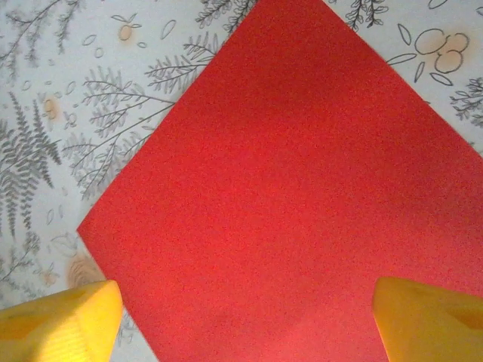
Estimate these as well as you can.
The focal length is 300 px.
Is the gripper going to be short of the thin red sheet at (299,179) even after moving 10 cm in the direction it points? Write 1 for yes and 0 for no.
0
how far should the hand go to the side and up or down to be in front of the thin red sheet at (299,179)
Right by 2.4 cm and up by 1.7 cm.
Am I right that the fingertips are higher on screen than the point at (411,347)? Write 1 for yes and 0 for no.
1.
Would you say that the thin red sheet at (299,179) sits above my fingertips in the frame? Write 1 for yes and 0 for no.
1.
